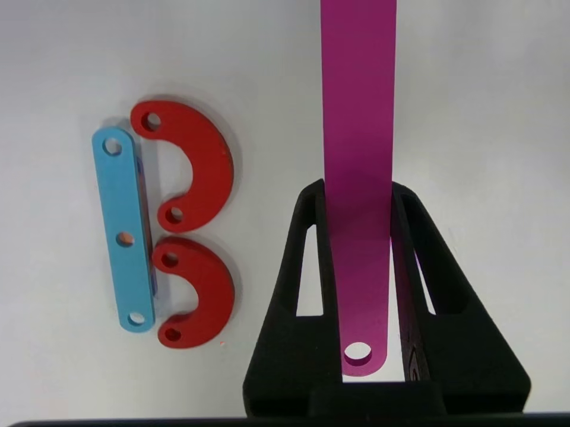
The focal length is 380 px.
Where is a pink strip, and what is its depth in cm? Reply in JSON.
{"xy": [358, 118], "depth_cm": 10.8}
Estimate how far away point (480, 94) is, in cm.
20.1
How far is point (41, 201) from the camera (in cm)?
21.1
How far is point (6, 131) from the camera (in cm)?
20.0
